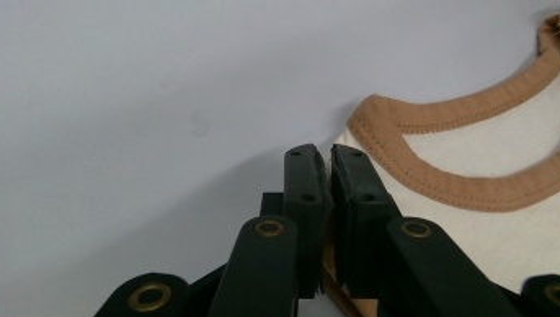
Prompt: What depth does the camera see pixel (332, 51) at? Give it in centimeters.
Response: 13.9 centimeters.

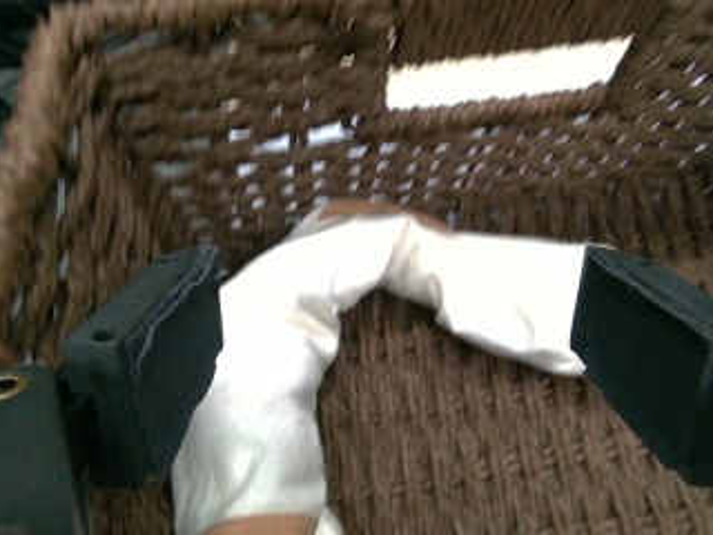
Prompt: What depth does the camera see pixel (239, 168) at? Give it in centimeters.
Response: 17.3 centimeters.

